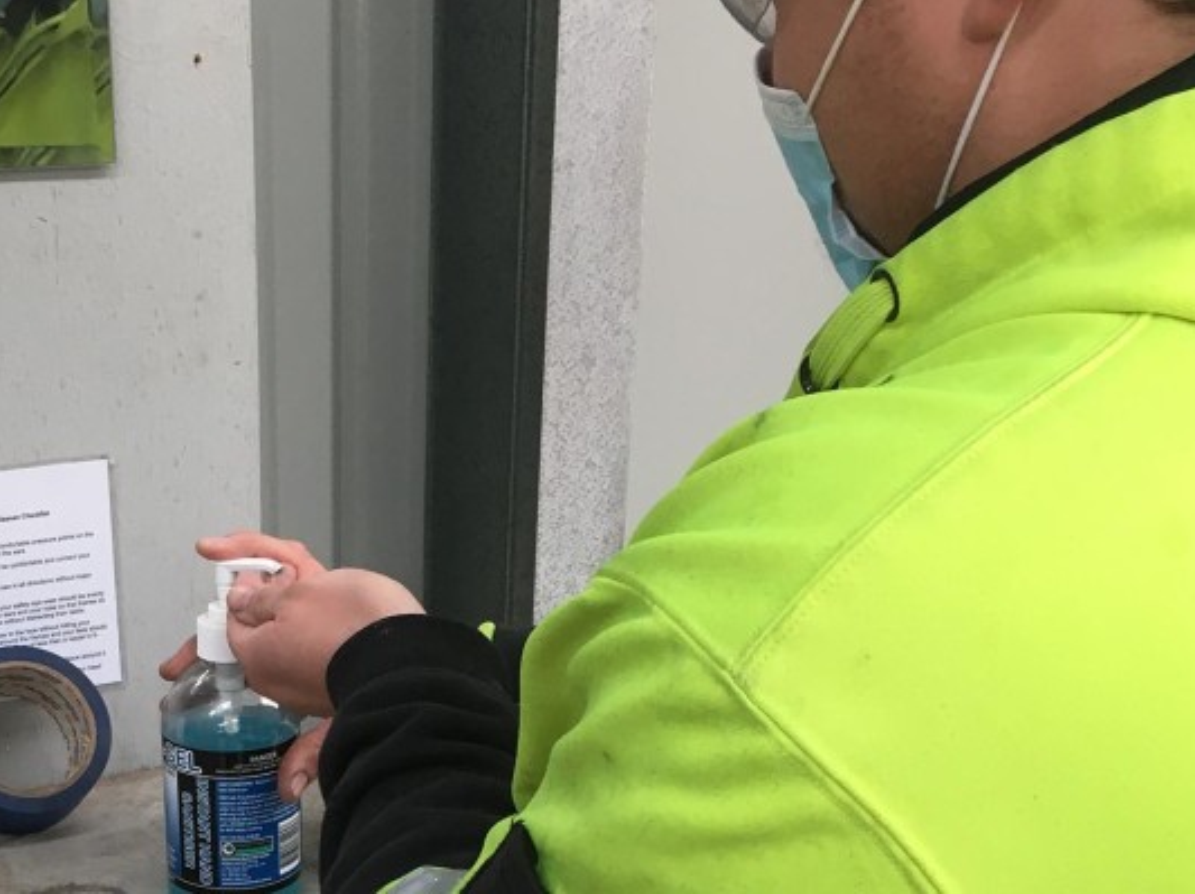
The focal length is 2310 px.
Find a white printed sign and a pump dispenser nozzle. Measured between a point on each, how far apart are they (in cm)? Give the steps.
White printed sign: pixel (19, 567), depth ≈ 141.0 cm
Pump dispenser nozzle: pixel (218, 608), depth ≈ 130.7 cm
Offset in the image plane ≈ 13.6 cm
Depth offset = 141.0 - 130.7 = 10.3 cm
Total distance = sqrt(offset in the image plane^2 + depth offset^2) = sqrt(13.6^2 + 10.3^2) = 17.1 cm
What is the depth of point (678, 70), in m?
1.857
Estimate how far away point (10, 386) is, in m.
1.384
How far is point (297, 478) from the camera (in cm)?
161.1
